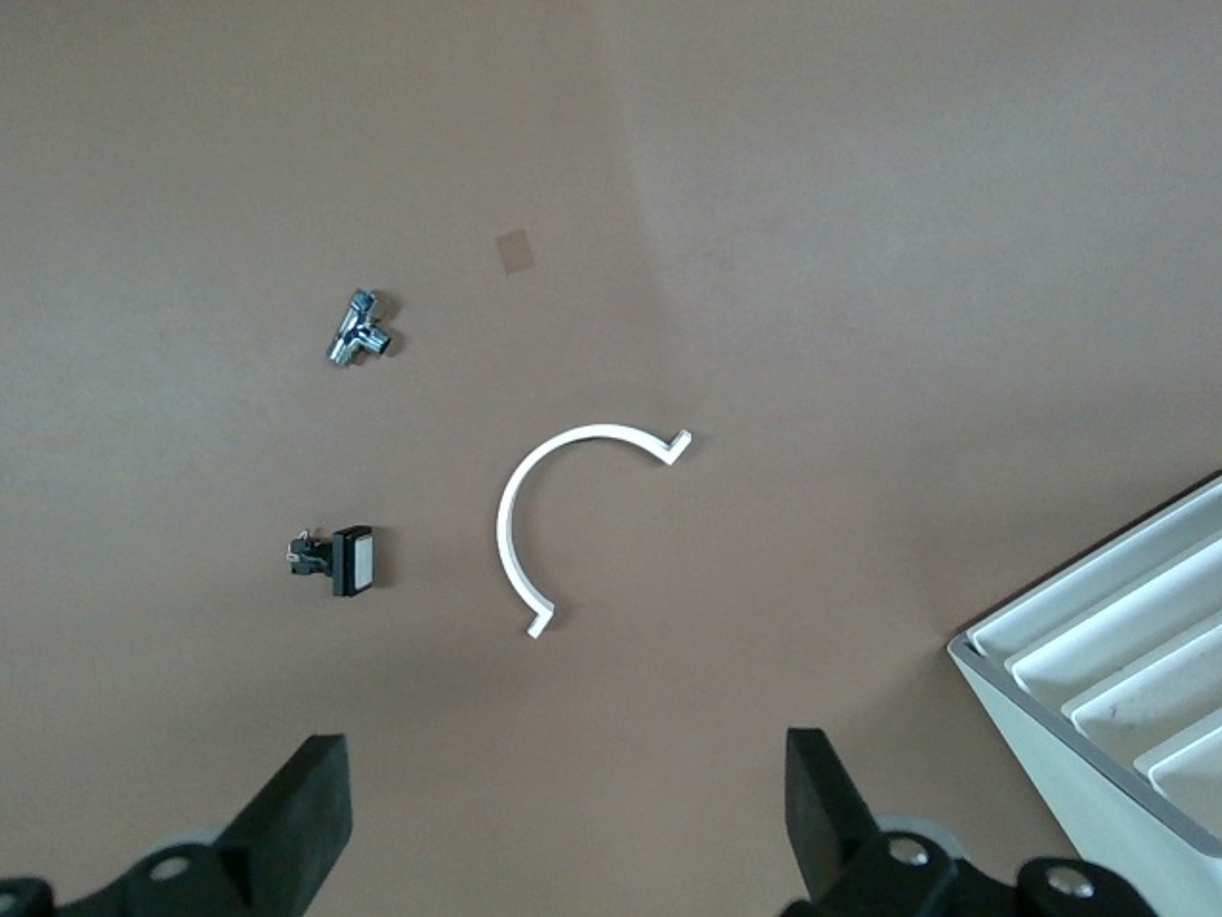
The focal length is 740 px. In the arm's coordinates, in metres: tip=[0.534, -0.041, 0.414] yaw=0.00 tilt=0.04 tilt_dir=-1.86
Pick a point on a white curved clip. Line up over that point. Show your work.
White curved clip: pixel (600, 430)
Spot straight below the gripper: (610, 478)
Error right in the picture ≈ -0.006 m
Error up in the picture ≈ 0.038 m
Picture right, in the arm's axes = (cos(yaw), sin(yaw)) = (cos(0.00), sin(0.00)) = (1.000, 0.000)
Picture up, in the arm's axes = (-sin(yaw), cos(yaw)) = (0.000, 1.000)
Move = error right × picture right + error up × picture up = -0.006 × (1.000, 0.000) + 0.038 × (0.000, 1.000) = (-0.006, 0.038) m
New position = tip + move = (0.534, -0.041) + (-0.006, 0.038) = (0.528, -0.003) m
Distance to move = √((-0.006)² + 0.038²) = 0.038 m
Lined up before the move (within 0.02 m)? 0.038 ≥ 0.02, so no
